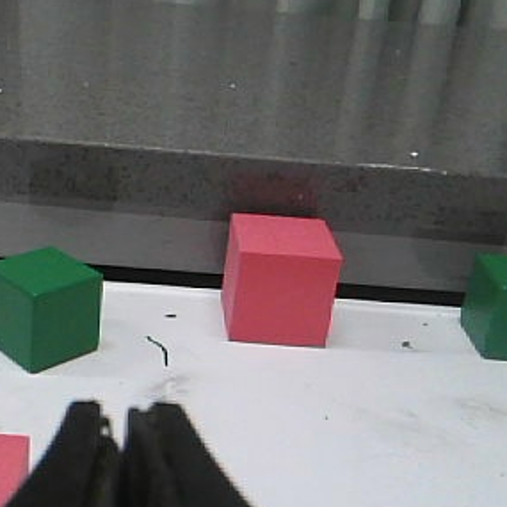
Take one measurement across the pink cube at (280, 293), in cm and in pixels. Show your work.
Actual size ~ 7.8 cm
Endpoints: (277, 342), (287, 218)
Size in the image = sqrt((287 - 277)**2 + (342 - 218)**2) = 124 px
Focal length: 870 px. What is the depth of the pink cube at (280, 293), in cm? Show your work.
Distance from the camera = focal length * actual size / size in the image = 870 * 7.8 / 124 = 54.7 cm
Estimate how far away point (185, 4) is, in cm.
113.2
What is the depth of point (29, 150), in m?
0.56
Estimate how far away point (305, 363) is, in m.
0.51
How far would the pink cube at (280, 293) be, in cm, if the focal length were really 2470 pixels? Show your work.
Distance from the camera = focal length * actual size / size in the image = 2470 * 7.8 / 124 = 155.4 cm
